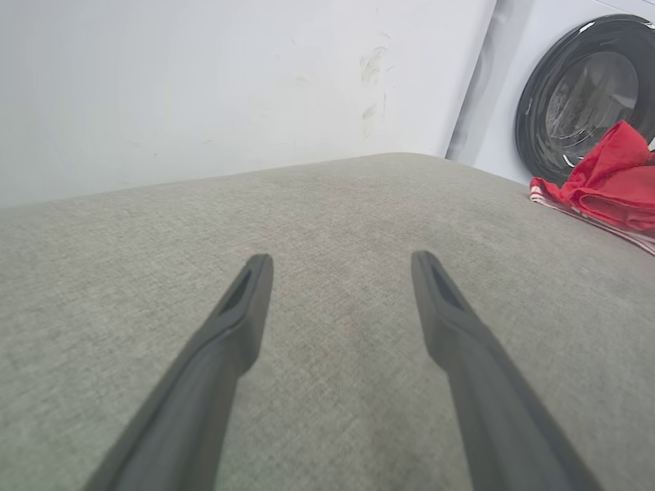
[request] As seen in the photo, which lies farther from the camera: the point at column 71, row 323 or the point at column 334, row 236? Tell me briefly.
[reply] Looks like the point at column 334, row 236.
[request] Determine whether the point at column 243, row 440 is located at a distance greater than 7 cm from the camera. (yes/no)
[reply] yes
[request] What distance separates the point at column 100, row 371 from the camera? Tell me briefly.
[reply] 11.7 cm or so.
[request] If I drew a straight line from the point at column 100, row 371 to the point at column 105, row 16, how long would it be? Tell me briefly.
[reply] Looks like 37.4 cm.
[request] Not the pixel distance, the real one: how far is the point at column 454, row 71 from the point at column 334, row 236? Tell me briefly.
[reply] 91.7 cm or so.
